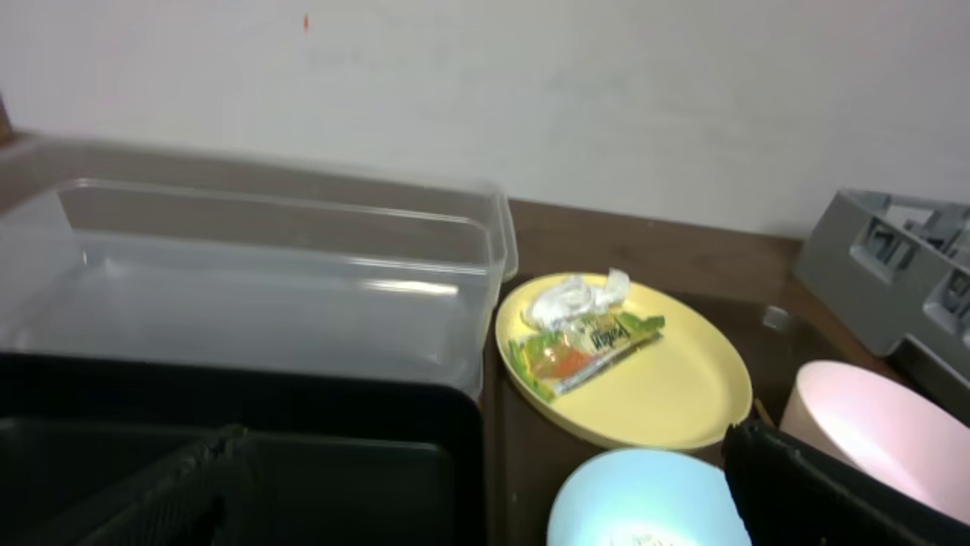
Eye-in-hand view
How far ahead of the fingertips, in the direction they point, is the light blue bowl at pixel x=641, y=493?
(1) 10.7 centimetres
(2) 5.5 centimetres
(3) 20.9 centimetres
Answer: 1
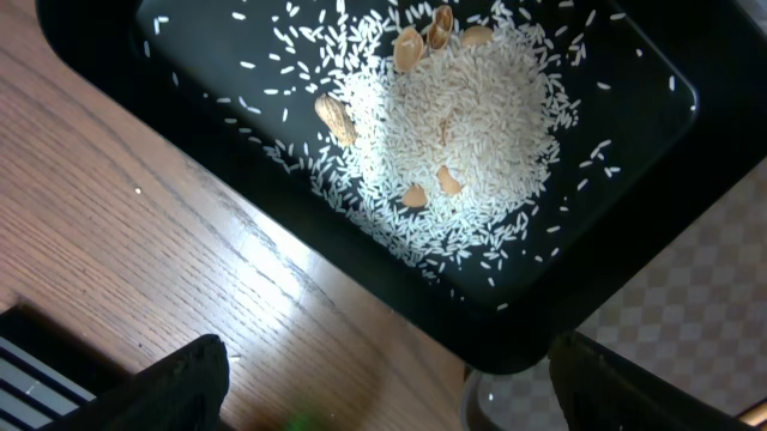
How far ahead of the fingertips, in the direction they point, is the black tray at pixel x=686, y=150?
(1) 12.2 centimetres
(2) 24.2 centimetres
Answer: 1
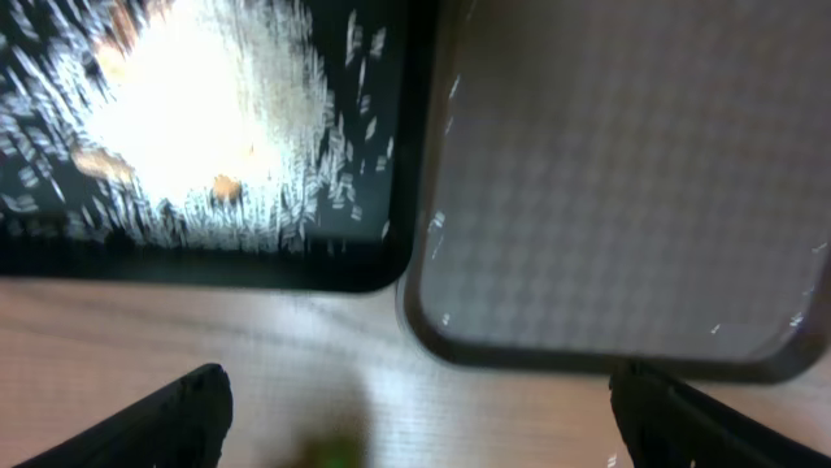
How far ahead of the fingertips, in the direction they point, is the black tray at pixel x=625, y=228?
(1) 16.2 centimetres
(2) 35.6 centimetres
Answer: 1
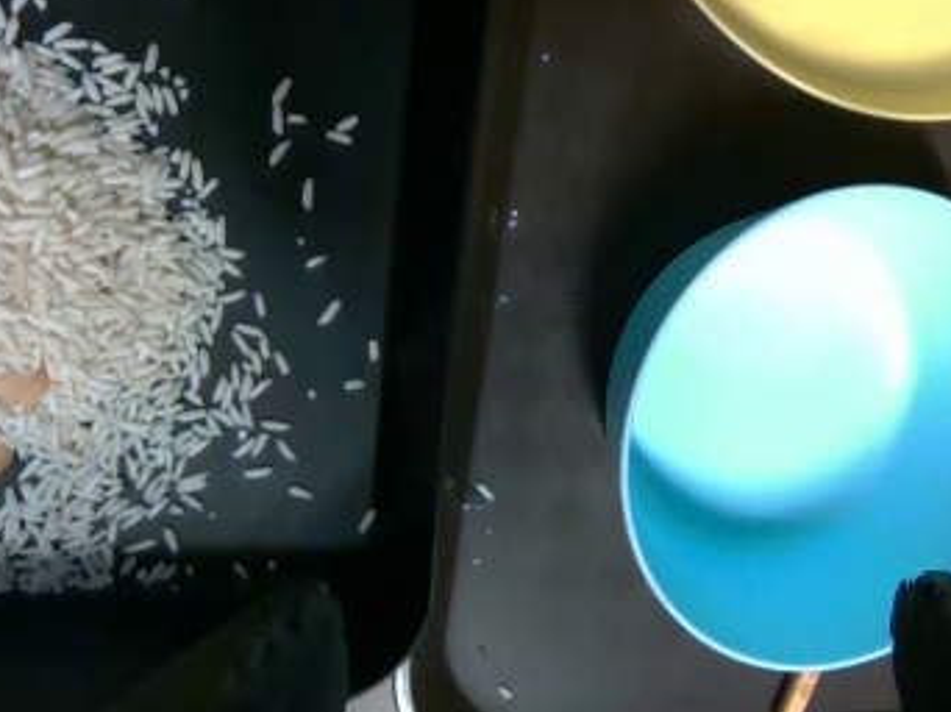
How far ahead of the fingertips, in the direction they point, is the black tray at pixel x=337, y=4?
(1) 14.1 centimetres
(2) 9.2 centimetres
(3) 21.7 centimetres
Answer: 1
